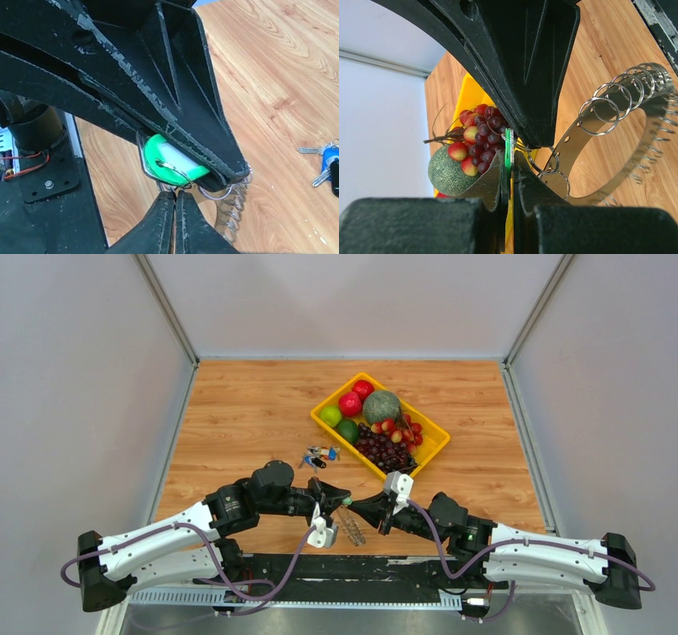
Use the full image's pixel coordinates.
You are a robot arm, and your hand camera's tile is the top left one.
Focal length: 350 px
Query: Test: the tag at (173, 159) width greater than 1 inch?
Result: nope
Query: camera to the tag at (173, 159) distance pls
Give it in inches.
Result: 5.5 inches
Query: Tell me the actual length of the tag at (173, 159). Give it in inches.
Result: 0.9 inches
